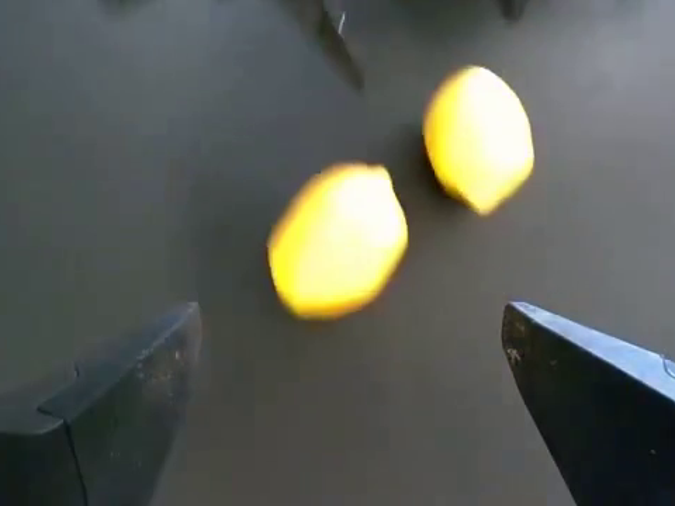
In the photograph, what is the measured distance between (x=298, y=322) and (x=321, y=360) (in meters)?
0.021

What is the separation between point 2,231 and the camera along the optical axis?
0.213 m

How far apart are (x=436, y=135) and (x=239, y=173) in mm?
103

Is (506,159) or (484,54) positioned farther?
(484,54)

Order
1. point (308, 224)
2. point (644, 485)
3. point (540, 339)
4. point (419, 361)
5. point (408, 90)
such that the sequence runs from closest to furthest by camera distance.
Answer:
point (644, 485) < point (540, 339) < point (308, 224) < point (419, 361) < point (408, 90)

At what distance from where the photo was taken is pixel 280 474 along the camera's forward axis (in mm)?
204

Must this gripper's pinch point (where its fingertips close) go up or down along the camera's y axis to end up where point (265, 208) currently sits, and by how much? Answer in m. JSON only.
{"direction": "up", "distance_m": 0.042}

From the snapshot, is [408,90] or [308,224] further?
[408,90]

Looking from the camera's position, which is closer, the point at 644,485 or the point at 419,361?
the point at 644,485

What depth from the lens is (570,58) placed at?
1.003ft

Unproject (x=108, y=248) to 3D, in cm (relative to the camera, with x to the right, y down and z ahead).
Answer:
(-11.2, -0.2, 21.9)

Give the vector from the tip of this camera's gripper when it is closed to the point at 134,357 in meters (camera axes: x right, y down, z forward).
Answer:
(-0.040, -0.001, -0.035)

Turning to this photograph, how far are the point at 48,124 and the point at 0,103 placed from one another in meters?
0.028

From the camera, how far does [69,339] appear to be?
204mm

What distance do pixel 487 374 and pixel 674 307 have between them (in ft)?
0.405

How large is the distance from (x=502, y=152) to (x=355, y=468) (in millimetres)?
159

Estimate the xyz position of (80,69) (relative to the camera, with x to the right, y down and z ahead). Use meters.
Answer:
(-0.141, -0.101, 0.244)

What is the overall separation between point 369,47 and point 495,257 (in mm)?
148

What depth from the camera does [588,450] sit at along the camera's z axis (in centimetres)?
8.1

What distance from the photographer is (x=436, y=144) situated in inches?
8.52

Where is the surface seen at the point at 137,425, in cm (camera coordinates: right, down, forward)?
(-3.4, 2.9, 7.5)

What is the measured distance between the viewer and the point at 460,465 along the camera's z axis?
21.9 cm

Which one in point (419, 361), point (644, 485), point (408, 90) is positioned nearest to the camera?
point (644, 485)

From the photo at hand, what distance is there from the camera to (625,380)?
2.83 inches

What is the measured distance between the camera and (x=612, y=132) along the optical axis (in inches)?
11.57

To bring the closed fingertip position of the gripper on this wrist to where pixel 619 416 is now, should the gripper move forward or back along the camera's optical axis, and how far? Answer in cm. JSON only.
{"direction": "back", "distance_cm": 3.6}

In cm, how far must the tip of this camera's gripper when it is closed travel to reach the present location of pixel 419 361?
13.1
